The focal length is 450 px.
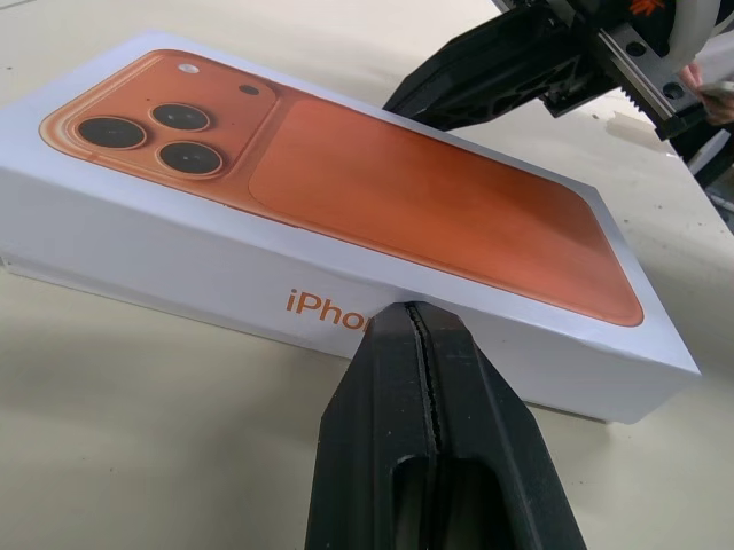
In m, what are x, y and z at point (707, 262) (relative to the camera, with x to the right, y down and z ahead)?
(0.181, -0.008, 0.239)

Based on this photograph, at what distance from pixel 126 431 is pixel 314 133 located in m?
0.094

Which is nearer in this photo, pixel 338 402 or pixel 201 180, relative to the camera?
pixel 338 402

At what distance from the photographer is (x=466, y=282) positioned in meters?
0.104

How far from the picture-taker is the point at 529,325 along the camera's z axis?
0.102 m

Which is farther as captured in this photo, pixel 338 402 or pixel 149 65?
pixel 149 65

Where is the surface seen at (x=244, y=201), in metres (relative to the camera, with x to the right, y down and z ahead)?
(-0.028, -0.017, 0.102)

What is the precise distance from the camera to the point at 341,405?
67 mm

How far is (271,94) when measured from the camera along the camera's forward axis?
0.480 feet

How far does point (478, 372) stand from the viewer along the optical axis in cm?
6.8

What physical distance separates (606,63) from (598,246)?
0.063 metres

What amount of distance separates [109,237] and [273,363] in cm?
4.9

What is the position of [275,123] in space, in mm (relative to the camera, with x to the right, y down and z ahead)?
(-27, -46, 134)

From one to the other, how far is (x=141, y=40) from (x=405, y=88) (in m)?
0.093

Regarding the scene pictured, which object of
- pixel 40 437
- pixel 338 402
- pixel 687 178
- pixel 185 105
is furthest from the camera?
pixel 687 178

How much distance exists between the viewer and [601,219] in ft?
0.520

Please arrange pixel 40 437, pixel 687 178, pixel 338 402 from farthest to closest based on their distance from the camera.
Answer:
pixel 687 178 → pixel 40 437 → pixel 338 402

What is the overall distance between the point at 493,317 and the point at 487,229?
0.112 feet

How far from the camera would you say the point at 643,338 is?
0.112 meters

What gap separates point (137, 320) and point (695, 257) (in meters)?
0.266

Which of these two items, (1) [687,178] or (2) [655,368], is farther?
(1) [687,178]

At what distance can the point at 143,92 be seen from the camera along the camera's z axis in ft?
0.406

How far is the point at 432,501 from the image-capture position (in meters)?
0.058
